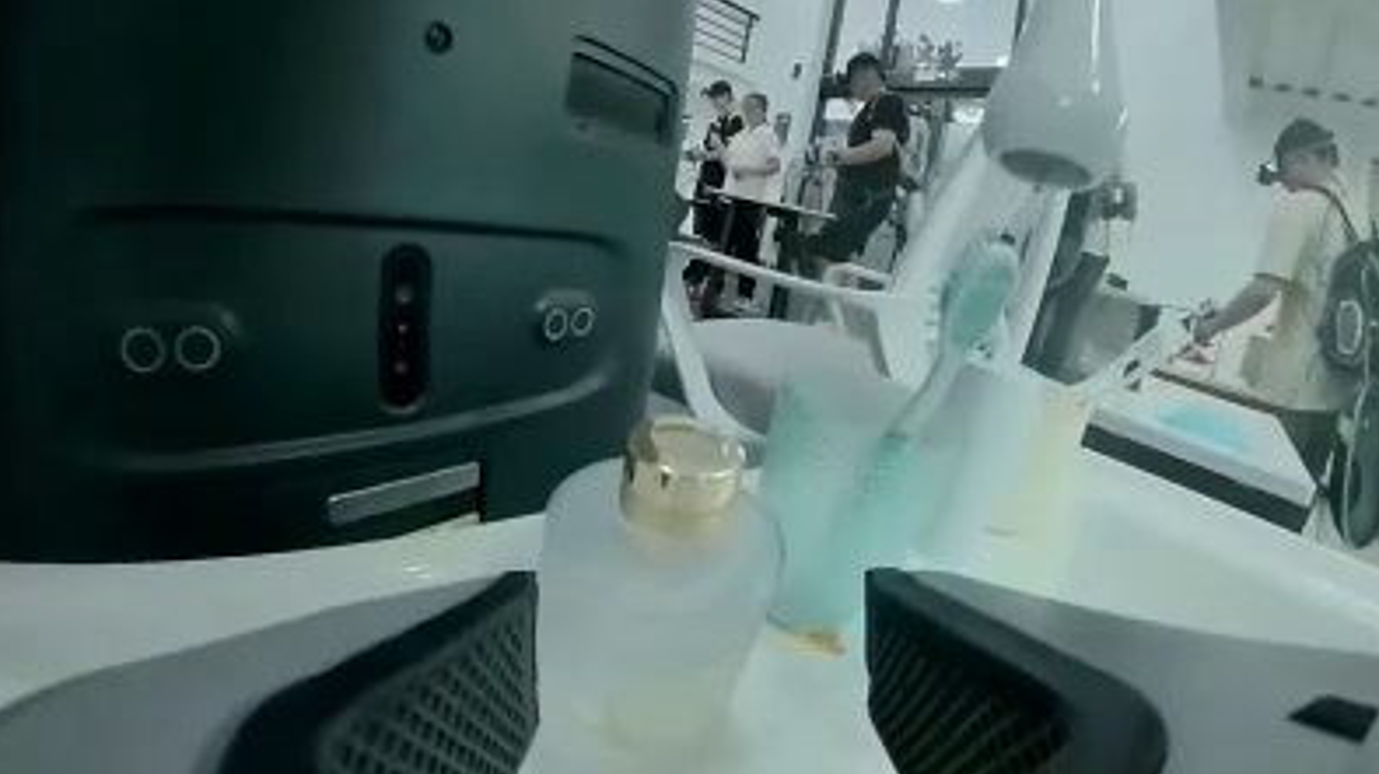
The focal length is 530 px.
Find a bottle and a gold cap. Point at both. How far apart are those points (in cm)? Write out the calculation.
Bottle: at (659, 565), depth ≈ 11.9 cm
Gold cap: at (684, 471), depth ≈ 12.4 cm
Offset across the image ≈ 2.3 cm
Depth offset = 12.4 - 11.9 = 0.5 cm
Straight-line distance = √(offset across the image² + depth offset²) = √(2.3² + 0.5²) = 2.4 cm
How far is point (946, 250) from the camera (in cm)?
56.3
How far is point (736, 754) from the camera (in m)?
0.135
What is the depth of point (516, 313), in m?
0.319
